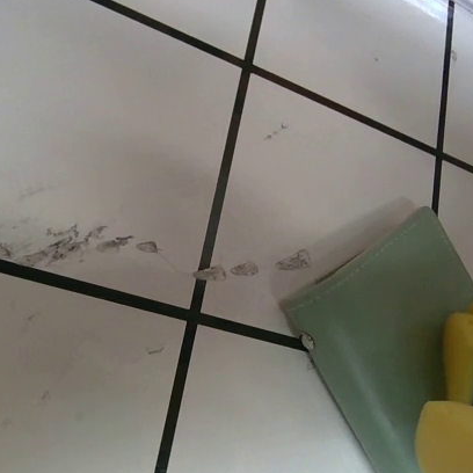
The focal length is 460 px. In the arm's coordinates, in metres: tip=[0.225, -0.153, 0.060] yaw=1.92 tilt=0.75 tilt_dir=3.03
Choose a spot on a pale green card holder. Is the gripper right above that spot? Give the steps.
Pale green card holder: at (373, 318)
Where the gripper would land: (135, 397)
Error right in the picture ≈ 0.078 m
Error up in the picture ≈ 0.025 m
Picture right, in the arm's axes = (cos(yaw), sin(yaw)) = (cos(1.92), sin(1.92)) = (-0.342, 0.940)
Picture up, in the arm's axes = (-sin(yaw), cos(yaw)) = (-0.940, -0.342)
Move = error right × picture right + error up × picture up = 0.078 × (-0.342, 0.940) + 0.025 × (-0.940, -0.342) = (-0.050, 0.065) m
Target = tip + move = (0.225, -0.153) + (-0.050, 0.065) = (0.175, -0.088) m
Length of the move = √((-0.050)² + 0.065²) = 0.082 m
Lined up (within 0.02 m)? 0.082 ≥ 0.02, so no
